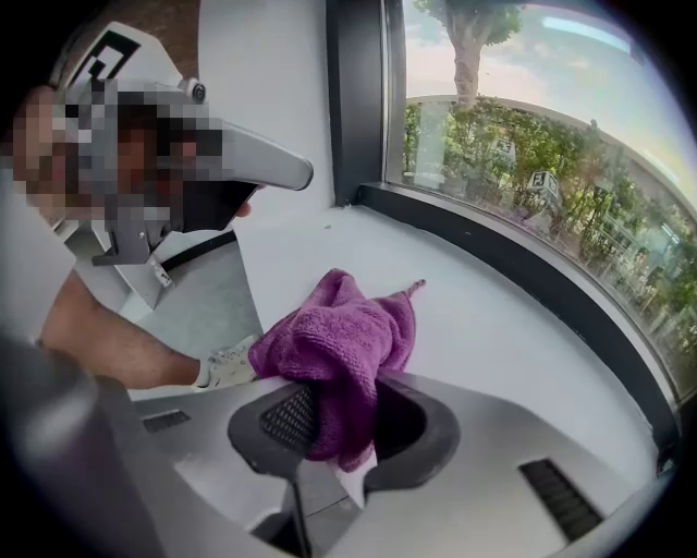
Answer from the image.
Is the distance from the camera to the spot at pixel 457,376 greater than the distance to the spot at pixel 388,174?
no
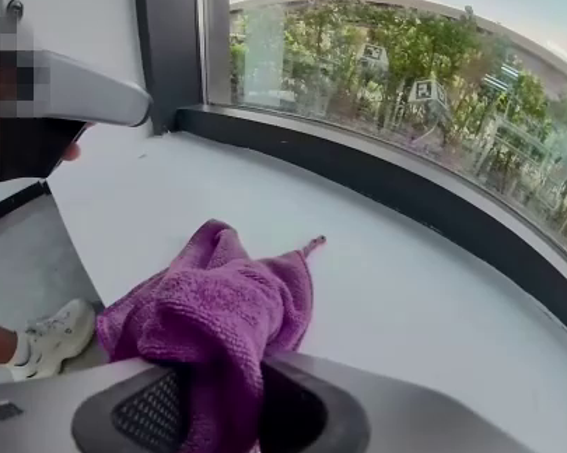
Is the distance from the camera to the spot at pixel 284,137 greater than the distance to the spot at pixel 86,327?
no
